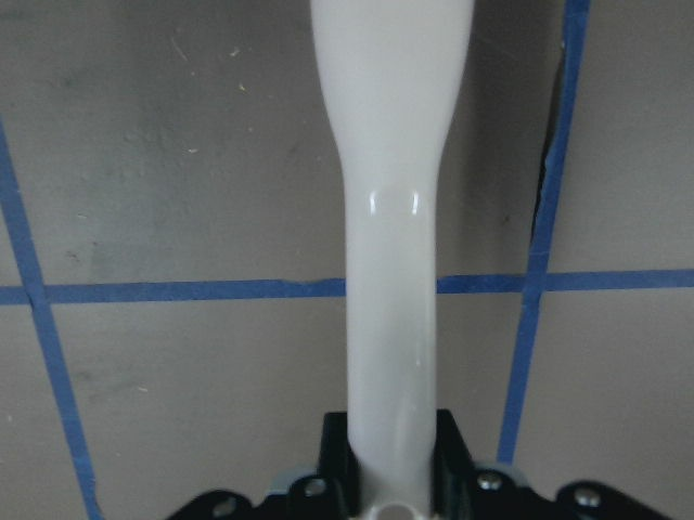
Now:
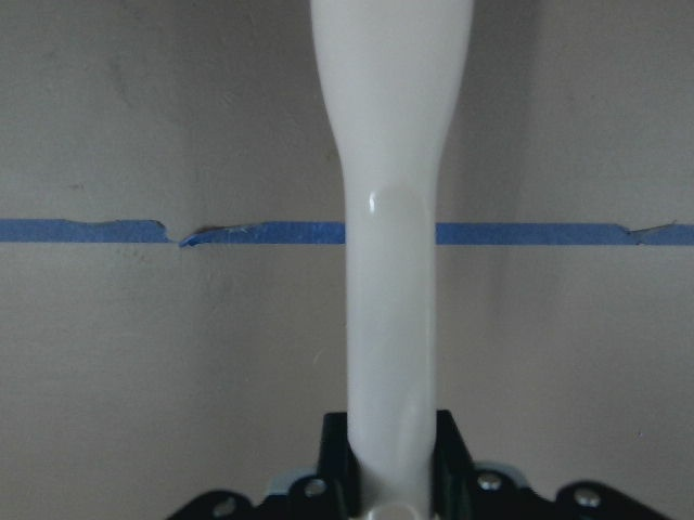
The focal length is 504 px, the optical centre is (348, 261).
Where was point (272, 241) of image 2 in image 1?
[450, 291]
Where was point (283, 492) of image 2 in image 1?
on the gripper
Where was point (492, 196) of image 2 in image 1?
[637, 249]
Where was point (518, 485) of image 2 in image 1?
on the gripper
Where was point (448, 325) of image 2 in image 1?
[591, 358]
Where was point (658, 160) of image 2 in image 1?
out of view
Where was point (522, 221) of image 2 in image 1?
[660, 268]
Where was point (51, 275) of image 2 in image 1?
[261, 326]
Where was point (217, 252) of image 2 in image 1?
hidden
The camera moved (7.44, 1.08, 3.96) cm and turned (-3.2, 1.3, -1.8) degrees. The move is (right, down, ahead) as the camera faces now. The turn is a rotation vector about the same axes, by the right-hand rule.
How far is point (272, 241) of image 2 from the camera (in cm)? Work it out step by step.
Same point in image 1: (450, 291)
Lens distortion: small
Corrected for the turn = (450, 291) rotated by (3.2, -1.3, 1.8) degrees = (437, 266)
Shift in x = 437 - 272 = 165 px
Pixels from centre = 437 - 348 = 89 px
Depth = (focal length × move right - pixels from centre × move ahead) / shift = (504 × 7.44 - 89 × 3.96) / 165 = (3749.76 - 352.44) / 165 = 3397.32 / 165 = 20.6 cm
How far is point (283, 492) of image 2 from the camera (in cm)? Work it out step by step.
Same point in image 1: it moves with the camera, so can't triangulate
Estimated depth ≈ 11.3 cm
